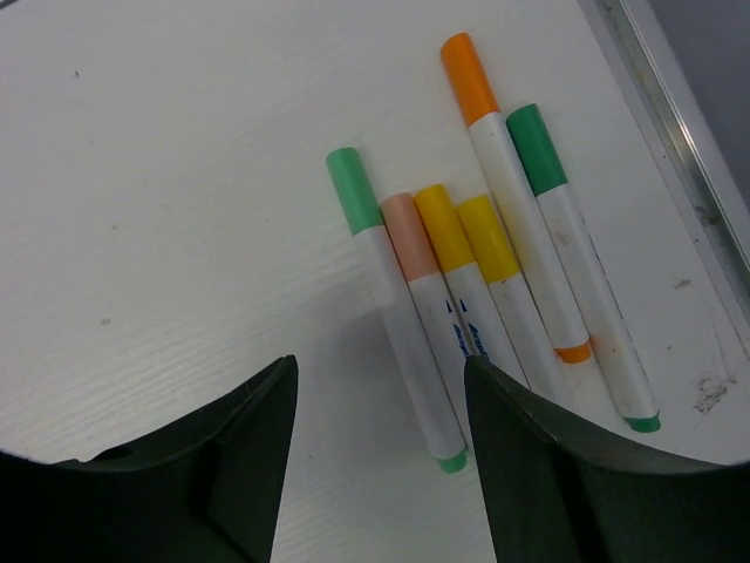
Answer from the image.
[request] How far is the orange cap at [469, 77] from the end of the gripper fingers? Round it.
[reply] Roughly 10 cm
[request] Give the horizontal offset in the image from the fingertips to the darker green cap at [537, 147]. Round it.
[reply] Right by 5 cm
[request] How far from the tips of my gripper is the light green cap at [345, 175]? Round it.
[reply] Roughly 6 cm
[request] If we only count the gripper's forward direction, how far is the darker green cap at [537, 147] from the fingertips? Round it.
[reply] Roughly 6 cm
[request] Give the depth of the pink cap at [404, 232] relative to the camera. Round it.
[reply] Roughly 16 cm
